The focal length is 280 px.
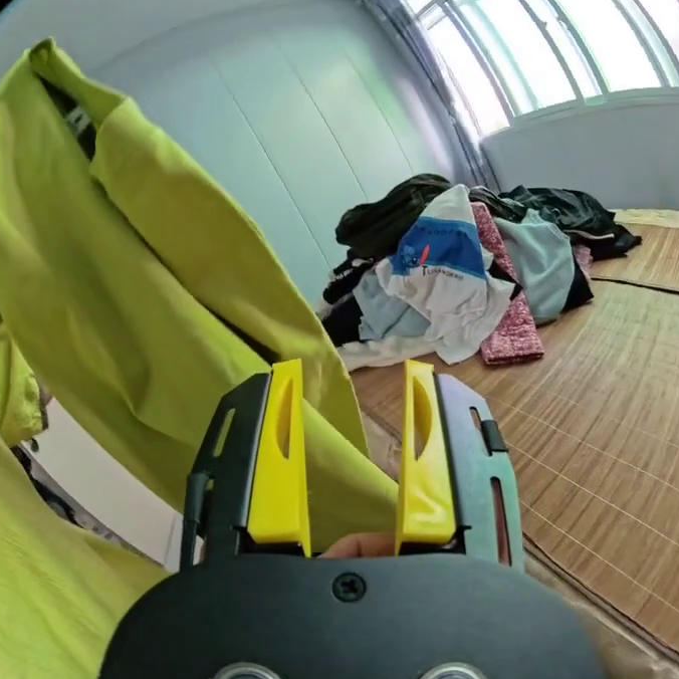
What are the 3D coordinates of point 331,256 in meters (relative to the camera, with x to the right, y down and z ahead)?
(-0.065, -0.696, 2.314)

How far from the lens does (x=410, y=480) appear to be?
0.214 ft

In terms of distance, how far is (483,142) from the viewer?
7.061 ft

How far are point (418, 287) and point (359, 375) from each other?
31.7 cm

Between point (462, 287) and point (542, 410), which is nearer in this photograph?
point (542, 410)

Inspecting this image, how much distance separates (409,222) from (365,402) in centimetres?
56.1

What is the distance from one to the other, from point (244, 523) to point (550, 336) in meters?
0.761

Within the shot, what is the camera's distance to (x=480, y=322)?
696 millimetres

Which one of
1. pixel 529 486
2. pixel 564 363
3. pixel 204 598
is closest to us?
pixel 204 598

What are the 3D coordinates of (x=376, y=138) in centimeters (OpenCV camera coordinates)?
(30.9, -184.7, 221.0)

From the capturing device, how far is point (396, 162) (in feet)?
7.611

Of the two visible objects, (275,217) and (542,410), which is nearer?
(542,410)

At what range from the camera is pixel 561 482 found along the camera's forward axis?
0.967ft

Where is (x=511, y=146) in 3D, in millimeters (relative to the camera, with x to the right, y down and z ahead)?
(1504, -1803, 1927)

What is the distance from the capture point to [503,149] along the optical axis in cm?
201.8

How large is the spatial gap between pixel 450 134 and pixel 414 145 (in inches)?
17.72

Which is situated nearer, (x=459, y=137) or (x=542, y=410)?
(x=542, y=410)

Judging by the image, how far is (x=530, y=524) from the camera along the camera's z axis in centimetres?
27.1

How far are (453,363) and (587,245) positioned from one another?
0.708 m

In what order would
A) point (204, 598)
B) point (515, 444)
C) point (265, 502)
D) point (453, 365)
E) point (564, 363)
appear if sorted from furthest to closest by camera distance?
point (453, 365)
point (564, 363)
point (515, 444)
point (265, 502)
point (204, 598)

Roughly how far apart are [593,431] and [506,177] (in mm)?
2770

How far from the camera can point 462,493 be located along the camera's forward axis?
2.39 inches

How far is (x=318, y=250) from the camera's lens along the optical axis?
2.265 meters
